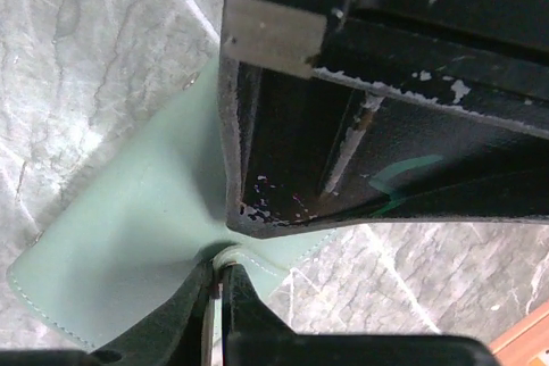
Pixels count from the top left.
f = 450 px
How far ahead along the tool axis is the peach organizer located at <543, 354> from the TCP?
1.4 cm
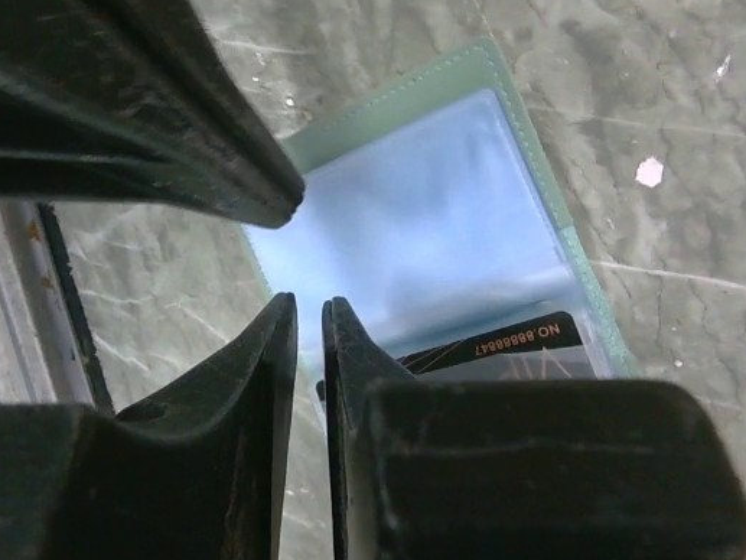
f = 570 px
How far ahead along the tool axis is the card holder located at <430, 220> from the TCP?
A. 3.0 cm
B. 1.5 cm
A
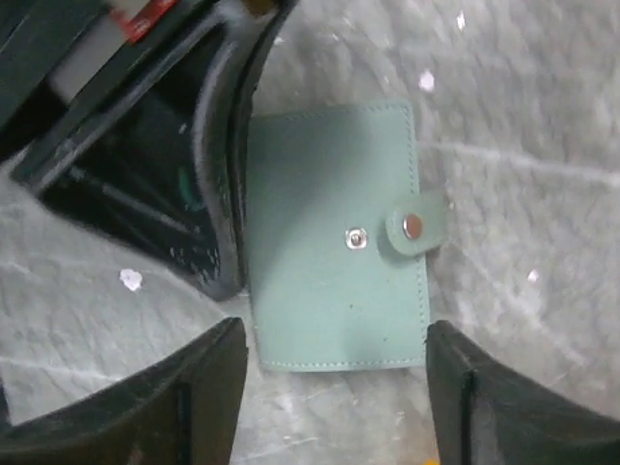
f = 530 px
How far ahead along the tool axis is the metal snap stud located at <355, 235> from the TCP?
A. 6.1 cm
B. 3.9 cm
A
